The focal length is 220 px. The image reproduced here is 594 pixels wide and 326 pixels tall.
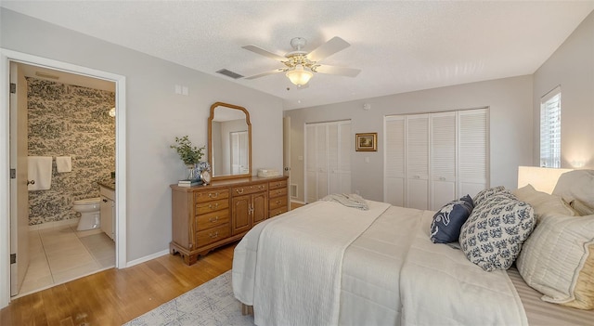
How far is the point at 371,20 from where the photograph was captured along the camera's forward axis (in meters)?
1.94

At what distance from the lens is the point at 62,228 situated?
3.65 meters

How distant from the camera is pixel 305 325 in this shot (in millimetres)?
1430

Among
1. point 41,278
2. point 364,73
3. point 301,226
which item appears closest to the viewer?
point 301,226

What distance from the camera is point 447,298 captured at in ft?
3.32

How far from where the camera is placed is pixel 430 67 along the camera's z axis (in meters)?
3.04

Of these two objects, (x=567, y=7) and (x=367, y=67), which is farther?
(x=367, y=67)

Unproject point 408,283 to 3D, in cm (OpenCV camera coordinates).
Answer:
(55, 59, 110)

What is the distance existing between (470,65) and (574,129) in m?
1.36

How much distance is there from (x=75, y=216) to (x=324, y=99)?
5.11 m

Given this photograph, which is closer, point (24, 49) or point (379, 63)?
point (24, 49)

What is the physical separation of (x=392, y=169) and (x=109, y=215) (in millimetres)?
4833

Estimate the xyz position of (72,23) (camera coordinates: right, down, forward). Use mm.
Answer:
(-2063, -1282, 2061)

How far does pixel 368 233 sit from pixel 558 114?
2.80 m

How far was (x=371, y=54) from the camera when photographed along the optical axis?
2.61 meters

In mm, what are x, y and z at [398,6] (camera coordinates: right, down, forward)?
(796, -1228, 1753)

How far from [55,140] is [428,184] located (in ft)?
21.3

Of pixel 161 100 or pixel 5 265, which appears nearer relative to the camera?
pixel 5 265

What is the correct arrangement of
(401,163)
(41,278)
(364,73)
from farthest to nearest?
1. (401,163)
2. (364,73)
3. (41,278)

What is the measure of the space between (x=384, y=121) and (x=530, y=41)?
2346 mm

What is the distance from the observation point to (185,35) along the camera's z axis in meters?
2.22

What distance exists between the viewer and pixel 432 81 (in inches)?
142

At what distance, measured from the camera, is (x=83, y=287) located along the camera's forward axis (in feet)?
7.04
